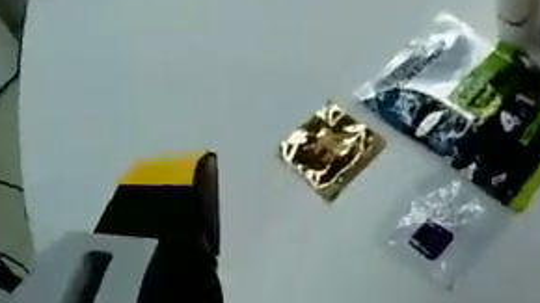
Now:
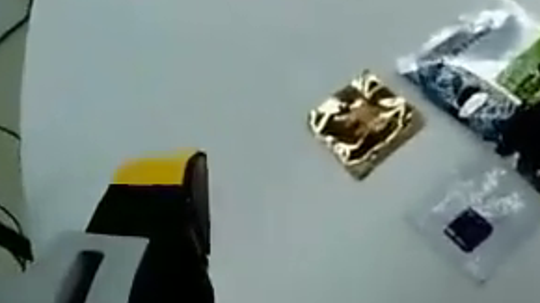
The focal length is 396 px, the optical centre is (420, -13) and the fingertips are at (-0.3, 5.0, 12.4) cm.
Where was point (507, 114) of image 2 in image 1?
[461, 129]
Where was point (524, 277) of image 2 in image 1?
[487, 281]
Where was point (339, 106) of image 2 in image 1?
[306, 136]
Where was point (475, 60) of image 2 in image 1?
[428, 82]
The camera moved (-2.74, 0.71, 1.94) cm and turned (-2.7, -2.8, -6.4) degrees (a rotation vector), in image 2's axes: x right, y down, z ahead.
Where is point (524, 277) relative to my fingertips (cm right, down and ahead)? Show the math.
Match in image 1: (487, 281)
Lens distortion: too large to triangulate
Estimated depth ≈ 17.2 cm
Right of the camera ≈ 5.8 cm
Down from the camera ≈ 16.3 cm
Offset = (right, down, depth) − fingertips = (5.8, 16.3, 17.2) − (-0.3, 5.0, 12.4) = (6.1, 11.3, 4.8) cm
Between the fingers? no
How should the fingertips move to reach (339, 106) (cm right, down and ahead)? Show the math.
Match in image 1: (306, 136)
Lens distortion: too large to triangulate
Estimated depth ≈ 27.1 cm
Right of the camera ≈ -5.8 cm
Down from the camera ≈ 8.6 cm
Offset = (right, down, depth) − fingertips = (-5.8, 8.6, 27.1) − (-0.3, 5.0, 12.4) = (-5.5, 3.6, 14.7) cm
Between the fingers? no
